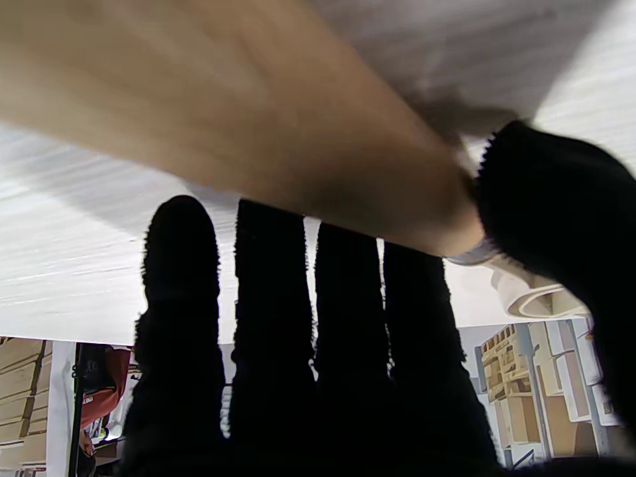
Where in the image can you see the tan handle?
(224, 126)

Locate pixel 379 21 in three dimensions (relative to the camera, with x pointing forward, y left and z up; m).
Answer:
(0.062, -0.010, 0.037)

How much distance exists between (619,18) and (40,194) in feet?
0.46

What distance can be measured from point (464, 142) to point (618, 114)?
1.39 inches

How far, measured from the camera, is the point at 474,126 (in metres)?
0.09

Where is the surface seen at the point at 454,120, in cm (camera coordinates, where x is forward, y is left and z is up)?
(9.0, -3.3, 2.8)

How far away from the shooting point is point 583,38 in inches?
2.78

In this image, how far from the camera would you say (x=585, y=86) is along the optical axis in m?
0.08

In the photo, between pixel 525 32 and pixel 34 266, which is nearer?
pixel 525 32

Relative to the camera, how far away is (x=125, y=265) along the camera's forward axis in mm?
168

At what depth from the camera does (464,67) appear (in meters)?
0.07

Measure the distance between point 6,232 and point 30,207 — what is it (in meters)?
0.03

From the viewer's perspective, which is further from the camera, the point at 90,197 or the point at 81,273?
the point at 81,273

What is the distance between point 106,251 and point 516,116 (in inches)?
6.02

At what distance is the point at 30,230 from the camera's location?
0.12 m

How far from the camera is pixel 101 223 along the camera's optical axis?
12.1 centimetres

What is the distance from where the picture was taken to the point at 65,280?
18.2 centimetres

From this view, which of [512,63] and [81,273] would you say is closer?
[512,63]
